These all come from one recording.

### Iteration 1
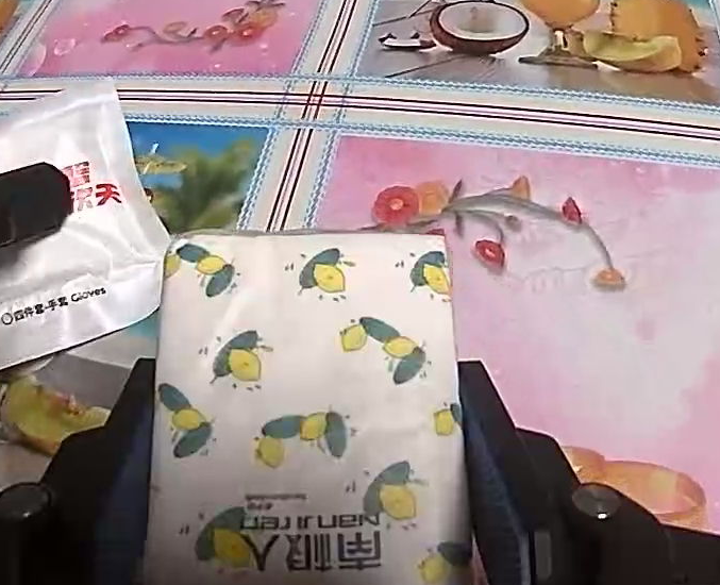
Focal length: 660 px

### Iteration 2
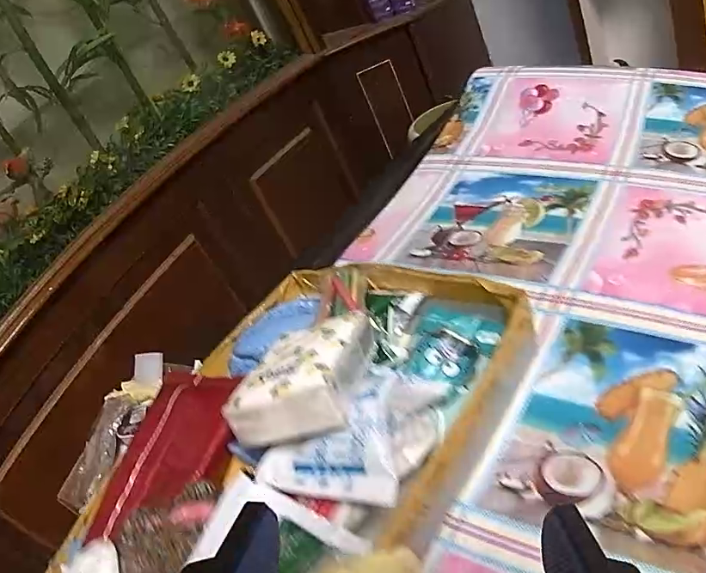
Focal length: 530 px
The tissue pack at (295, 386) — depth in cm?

It's about 21 centimetres away.

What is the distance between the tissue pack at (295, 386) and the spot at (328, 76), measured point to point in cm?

123 centimetres or so.

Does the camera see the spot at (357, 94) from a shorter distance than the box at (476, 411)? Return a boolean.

false

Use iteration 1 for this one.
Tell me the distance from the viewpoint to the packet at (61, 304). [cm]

Approximately 16 centimetres.

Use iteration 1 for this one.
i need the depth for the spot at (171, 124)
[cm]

Looks like 20 centimetres.

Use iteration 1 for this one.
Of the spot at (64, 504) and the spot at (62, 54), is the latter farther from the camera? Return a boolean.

true

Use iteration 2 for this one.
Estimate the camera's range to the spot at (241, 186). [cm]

Depth: 115 centimetres.

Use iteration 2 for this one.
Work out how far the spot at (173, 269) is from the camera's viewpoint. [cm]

103 centimetres or so.

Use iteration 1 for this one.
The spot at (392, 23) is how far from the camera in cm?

Approximately 21 centimetres.

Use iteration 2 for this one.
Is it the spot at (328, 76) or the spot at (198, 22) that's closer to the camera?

The spot at (198, 22) is closer.

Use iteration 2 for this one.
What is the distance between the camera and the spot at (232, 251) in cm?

115 centimetres or so.

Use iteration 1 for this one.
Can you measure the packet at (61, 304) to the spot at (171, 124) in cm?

About 7 centimetres.

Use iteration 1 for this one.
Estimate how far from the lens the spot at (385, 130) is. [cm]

It's roughly 19 centimetres from the lens.

